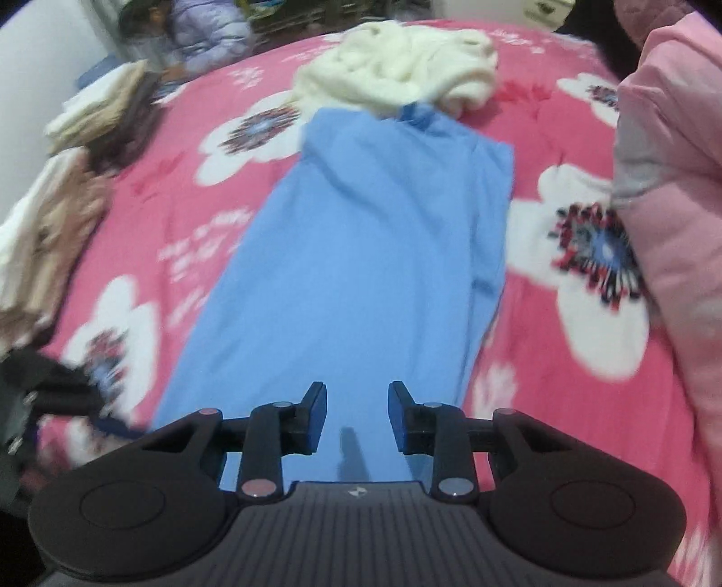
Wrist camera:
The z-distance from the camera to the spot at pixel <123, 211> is 43.0 cm.
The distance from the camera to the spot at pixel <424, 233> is 26.8 cm.
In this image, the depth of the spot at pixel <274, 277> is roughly 27.5 cm.
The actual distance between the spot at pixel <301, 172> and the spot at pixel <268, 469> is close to 33.6 cm.
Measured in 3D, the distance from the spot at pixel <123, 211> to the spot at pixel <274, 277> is 36.9 cm.
